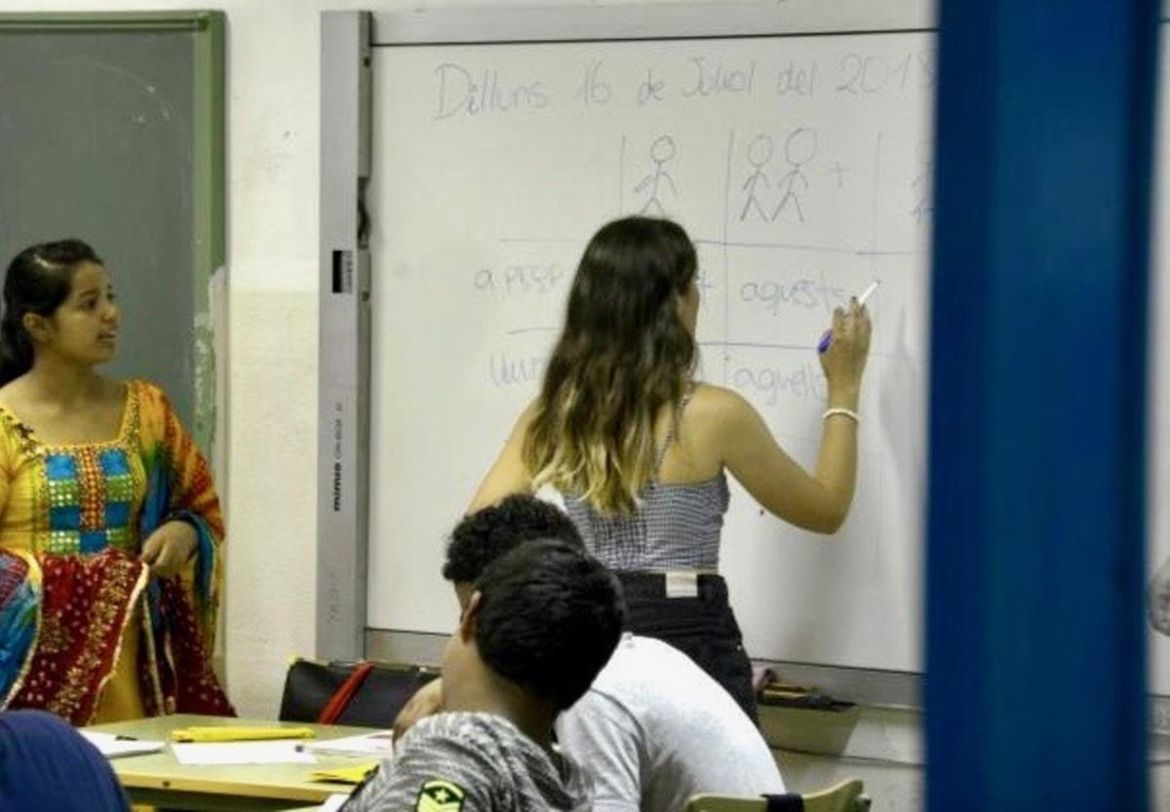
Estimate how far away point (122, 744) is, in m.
6.453
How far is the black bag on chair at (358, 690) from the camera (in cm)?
733.9
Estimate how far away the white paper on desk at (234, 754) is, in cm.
639.5
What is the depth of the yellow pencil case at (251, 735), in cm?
667.8
